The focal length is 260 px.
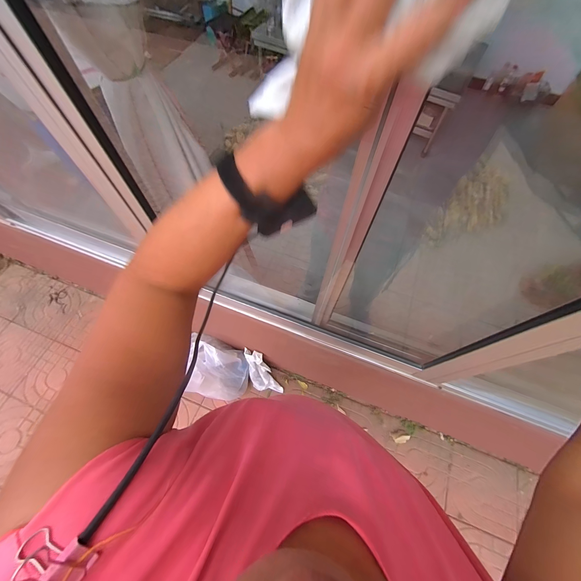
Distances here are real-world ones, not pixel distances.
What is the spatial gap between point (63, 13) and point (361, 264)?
1.272m

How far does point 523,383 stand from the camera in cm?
58.6

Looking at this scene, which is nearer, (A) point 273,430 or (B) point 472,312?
(A) point 273,430

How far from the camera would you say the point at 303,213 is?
0.295 metres

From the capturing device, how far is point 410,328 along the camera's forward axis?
58.35 inches

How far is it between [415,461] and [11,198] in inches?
74.13

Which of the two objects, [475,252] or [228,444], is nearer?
[228,444]

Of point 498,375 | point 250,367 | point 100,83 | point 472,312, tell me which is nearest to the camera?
point 100,83

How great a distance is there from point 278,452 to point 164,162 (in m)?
0.614

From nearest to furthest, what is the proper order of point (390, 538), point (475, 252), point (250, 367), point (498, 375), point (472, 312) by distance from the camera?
point (390, 538), point (498, 375), point (250, 367), point (472, 312), point (475, 252)

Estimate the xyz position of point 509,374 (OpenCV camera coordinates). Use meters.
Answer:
(0.510, 0.196, 0.613)

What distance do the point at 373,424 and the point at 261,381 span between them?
0.573 m

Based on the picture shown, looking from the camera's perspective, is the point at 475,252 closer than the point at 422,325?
No

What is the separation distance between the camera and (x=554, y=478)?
0.790ft

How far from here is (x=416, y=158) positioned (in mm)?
1956

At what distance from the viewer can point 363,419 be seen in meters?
1.279

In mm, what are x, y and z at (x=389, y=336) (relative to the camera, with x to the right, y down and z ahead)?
(568, 265, 1505)

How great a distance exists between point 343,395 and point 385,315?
523mm

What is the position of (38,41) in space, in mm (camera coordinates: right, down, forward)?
(-290, -286, 303)

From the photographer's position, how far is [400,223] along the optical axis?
169.3 cm

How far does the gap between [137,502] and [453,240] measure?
6.681 ft

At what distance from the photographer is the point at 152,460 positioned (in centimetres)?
18.0

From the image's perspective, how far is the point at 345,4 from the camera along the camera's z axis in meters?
0.155
